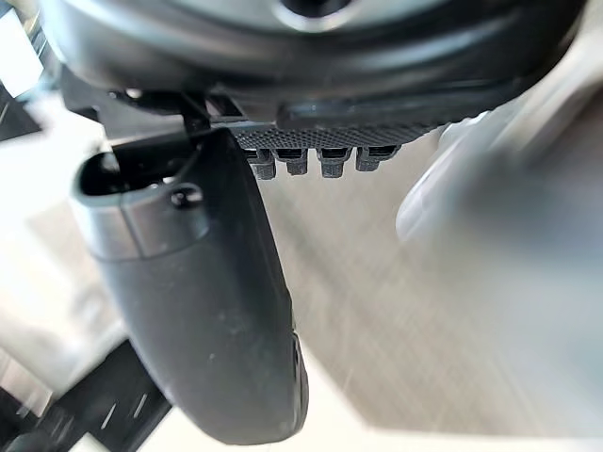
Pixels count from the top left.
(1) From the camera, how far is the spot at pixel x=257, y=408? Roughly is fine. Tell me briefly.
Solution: In camera coordinates, the spot at pixel x=257, y=408 has a depth of 7 centimetres.
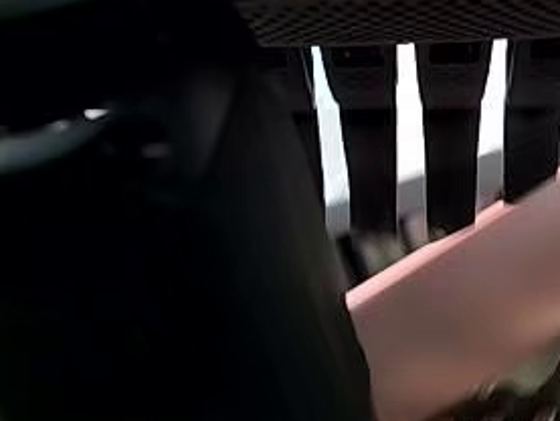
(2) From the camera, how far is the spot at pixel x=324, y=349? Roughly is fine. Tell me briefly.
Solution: In camera coordinates, the spot at pixel x=324, y=349 has a depth of 7 centimetres.
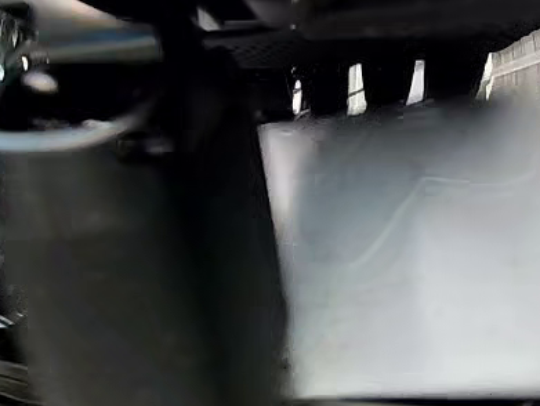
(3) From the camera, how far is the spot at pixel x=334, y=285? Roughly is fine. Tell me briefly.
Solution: In camera coordinates, the spot at pixel x=334, y=285 has a depth of 8 centimetres.
